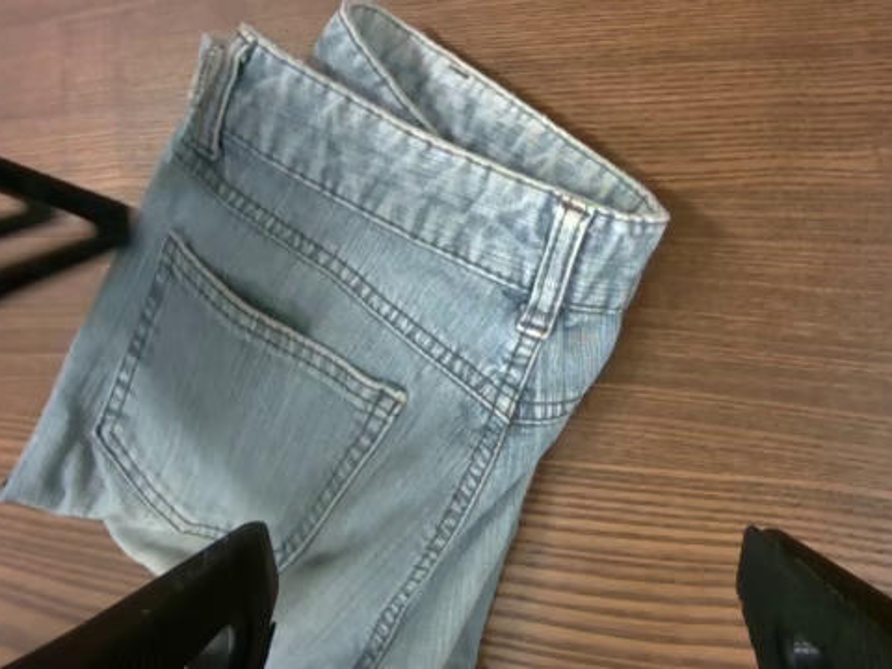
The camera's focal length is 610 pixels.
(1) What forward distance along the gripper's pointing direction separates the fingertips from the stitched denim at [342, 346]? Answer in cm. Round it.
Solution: roughly 15 cm
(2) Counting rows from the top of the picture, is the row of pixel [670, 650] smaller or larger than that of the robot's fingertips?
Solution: larger
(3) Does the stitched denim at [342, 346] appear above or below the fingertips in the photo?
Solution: above
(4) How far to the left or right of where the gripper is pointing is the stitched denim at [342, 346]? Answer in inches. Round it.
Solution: 3 in left
